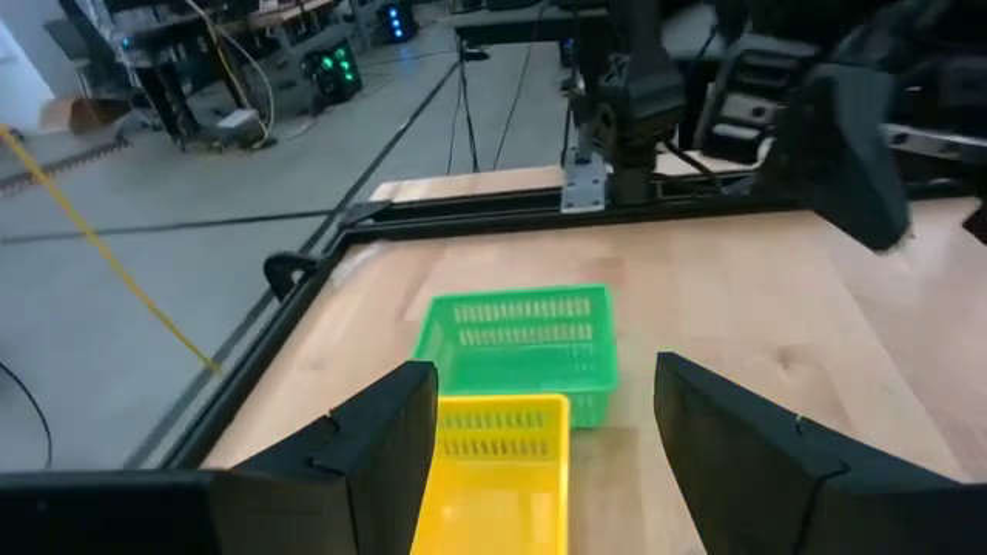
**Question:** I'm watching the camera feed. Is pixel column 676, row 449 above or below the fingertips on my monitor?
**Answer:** In the image, pixel column 676, row 449 is below the fingertips.

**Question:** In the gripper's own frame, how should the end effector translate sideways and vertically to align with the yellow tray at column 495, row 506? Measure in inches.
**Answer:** Move the gripper 0.5 in left and 7.7 in down.

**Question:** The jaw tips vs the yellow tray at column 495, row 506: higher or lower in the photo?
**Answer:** The jaw tips are higher in the photo.

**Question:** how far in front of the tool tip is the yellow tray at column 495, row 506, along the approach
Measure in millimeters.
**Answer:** That'd be 162 mm.

